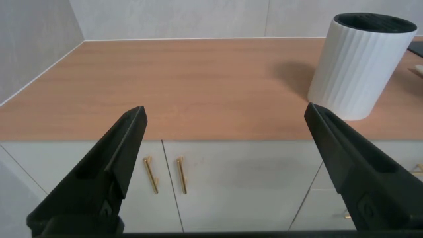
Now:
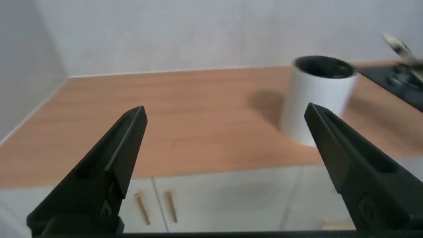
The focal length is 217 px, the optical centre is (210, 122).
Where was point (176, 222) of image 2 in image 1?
[185, 194]
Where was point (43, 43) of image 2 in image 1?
[58, 0]
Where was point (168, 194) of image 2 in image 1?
[179, 161]
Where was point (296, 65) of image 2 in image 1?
[338, 20]
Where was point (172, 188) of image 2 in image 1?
[182, 156]
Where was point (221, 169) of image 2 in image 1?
[238, 137]
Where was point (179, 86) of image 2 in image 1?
[197, 53]
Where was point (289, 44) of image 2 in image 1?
[323, 12]
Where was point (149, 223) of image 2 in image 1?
[157, 192]
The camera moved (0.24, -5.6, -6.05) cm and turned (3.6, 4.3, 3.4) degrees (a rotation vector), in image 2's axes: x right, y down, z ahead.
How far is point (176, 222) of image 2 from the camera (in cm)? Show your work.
Same point in image 1: (185, 194)
Lens distortion: small
Without the rotation = (185, 194) rotated by (-3.6, -4.3, -3.4) degrees = (172, 212)
Shift in y = 212 - 222 = -10 px
Pixels from centre = 212 - 122 = 90 px
Depth = (focal length · move down - pixels from centre · move ahead) / shift = (217 · (-5.6) - 90 · (-6.05)) / (-10) = (-1215.2 - (-544.5)) / (-10) = -670.7 / (-10) = 67.1 cm
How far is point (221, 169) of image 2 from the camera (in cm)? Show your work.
Same point in image 1: (238, 137)
Lens distortion: small
Without the rotation = (238, 137) rotated by (-3.6, -4.3, -3.4) degrees = (223, 149)
Shift in y = 149 - 169 = -20 px
Pixels from centre = 149 - 122 = 27 px
Depth = (focal length · move down - pixels from centre · move ahead) / shift = (217 · (-5.6) - 27 · (-6.05)) / (-20) = (-1215.2 - (-163.35)) / (-20) = -1051.85 / (-20) = 52.6 cm
